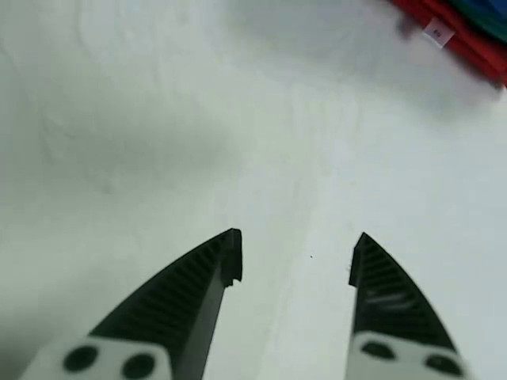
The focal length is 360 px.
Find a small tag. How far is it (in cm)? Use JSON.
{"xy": [437, 33], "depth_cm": 19.4}
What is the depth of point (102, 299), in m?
0.173
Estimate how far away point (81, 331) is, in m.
0.171
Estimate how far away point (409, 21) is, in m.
0.210
